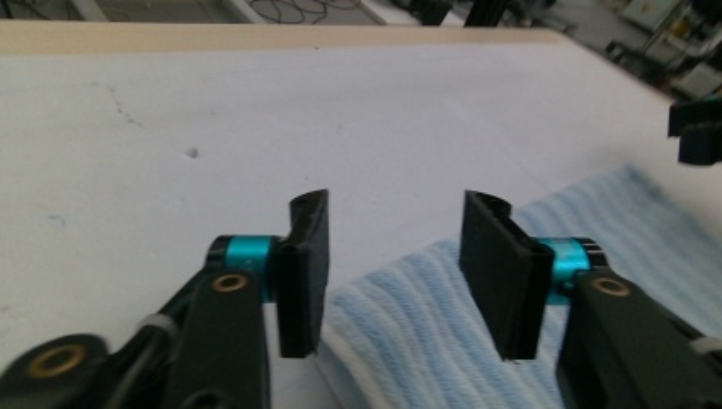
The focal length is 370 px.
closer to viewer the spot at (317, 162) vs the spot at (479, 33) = The spot at (317, 162).
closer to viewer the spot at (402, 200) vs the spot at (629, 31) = The spot at (402, 200).
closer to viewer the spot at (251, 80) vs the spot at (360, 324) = The spot at (360, 324).
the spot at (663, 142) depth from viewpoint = 34.9 centimetres.
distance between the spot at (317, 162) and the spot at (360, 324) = 9.1 centimetres.
